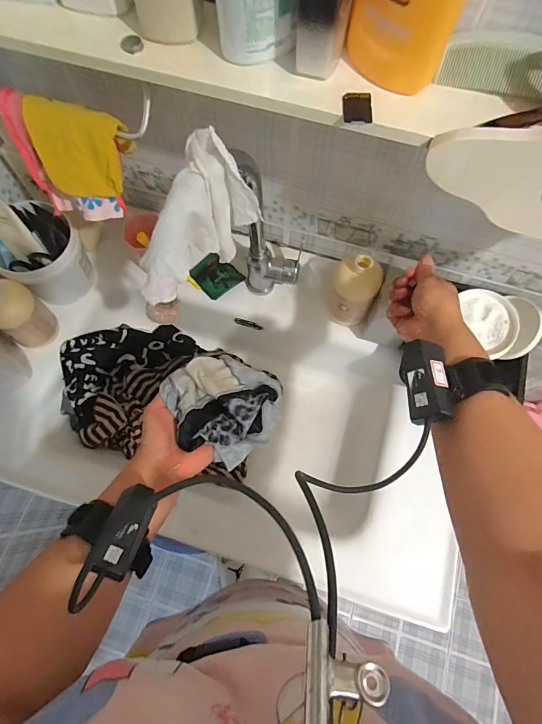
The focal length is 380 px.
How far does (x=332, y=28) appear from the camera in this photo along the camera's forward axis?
288mm

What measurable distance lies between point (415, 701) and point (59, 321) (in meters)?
0.664

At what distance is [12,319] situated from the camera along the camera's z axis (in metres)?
0.549

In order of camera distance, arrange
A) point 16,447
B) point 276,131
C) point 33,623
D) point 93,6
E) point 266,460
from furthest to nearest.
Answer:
1. point 266,460
2. point 16,447
3. point 276,131
4. point 93,6
5. point 33,623

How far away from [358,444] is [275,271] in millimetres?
317

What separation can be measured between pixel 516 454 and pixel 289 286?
46.3 centimetres

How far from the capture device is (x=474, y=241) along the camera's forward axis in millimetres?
539

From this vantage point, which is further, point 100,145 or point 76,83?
point 76,83

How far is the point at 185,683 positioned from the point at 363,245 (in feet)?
1.870

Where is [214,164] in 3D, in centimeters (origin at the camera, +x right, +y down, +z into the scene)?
(-5.3, -18.5, 35.9)

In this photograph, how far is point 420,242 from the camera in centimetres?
56.6

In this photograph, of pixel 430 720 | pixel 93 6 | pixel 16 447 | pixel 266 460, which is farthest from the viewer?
pixel 266 460

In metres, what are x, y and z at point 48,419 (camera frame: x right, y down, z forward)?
(-0.374, 0.097, 0.646)

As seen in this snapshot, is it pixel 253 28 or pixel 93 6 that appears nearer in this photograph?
pixel 253 28

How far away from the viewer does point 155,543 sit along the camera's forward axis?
0.540 metres

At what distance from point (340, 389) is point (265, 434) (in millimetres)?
322

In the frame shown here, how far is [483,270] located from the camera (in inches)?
22.98

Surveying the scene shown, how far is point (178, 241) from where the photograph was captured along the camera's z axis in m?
0.372

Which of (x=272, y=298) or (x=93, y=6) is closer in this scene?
(x=93, y=6)

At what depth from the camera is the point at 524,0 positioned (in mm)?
298

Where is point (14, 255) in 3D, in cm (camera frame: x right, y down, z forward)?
(-38.1, -15.7, 56.9)

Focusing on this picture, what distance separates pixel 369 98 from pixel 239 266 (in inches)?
16.13

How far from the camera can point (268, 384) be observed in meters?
0.457
